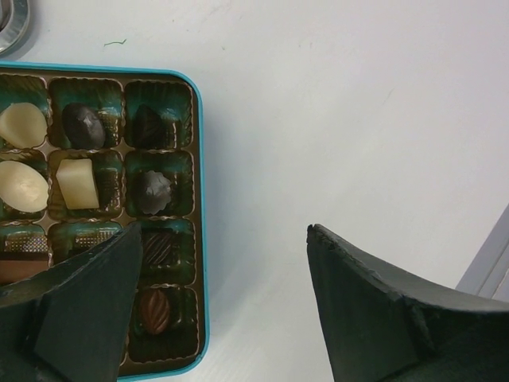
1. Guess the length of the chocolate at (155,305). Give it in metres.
It comes to about 0.029 m.
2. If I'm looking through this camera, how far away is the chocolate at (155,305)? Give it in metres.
Close to 0.220 m.
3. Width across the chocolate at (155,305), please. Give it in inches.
Probably around 0.7 in.
